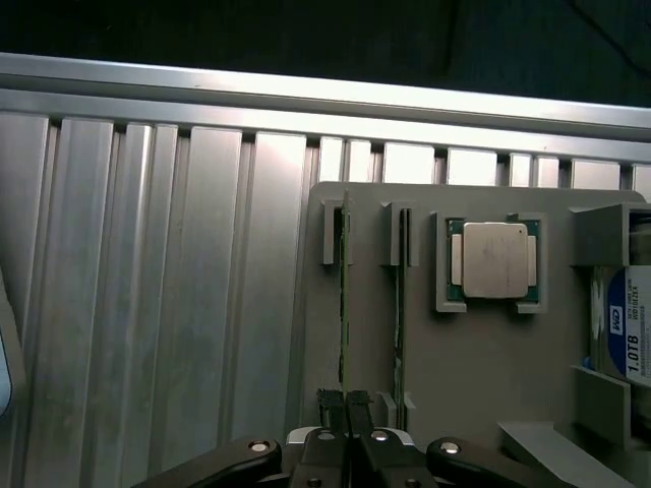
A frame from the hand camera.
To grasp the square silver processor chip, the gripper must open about 3.7 cm.
